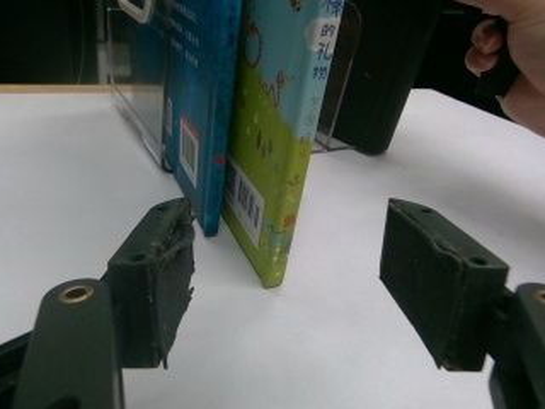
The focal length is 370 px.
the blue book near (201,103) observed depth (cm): 22.0
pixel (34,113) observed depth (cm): 35.6
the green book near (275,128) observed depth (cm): 18.1
